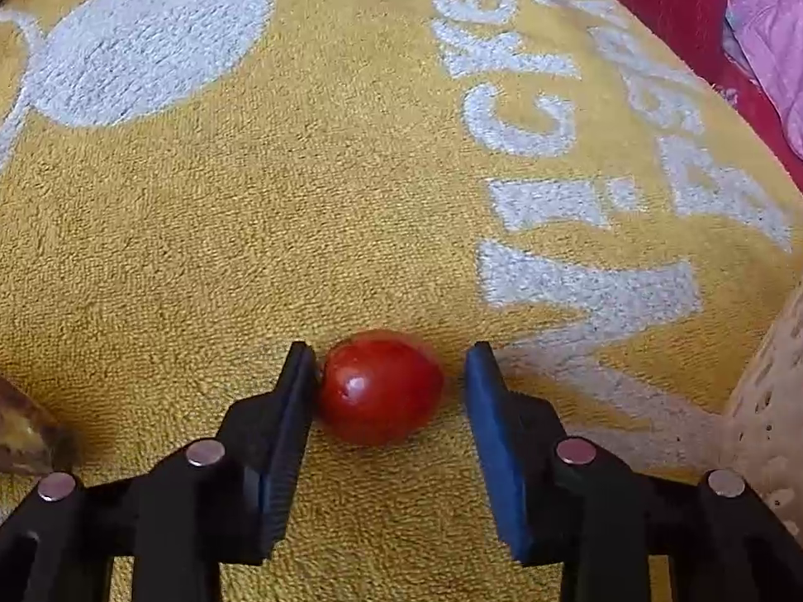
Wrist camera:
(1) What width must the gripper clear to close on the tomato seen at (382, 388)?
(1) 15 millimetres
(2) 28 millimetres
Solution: 2
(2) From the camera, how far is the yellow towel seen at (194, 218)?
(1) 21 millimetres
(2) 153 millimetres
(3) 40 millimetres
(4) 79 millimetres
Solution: 2
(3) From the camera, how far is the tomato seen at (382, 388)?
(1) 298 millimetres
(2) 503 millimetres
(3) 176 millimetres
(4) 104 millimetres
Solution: 4
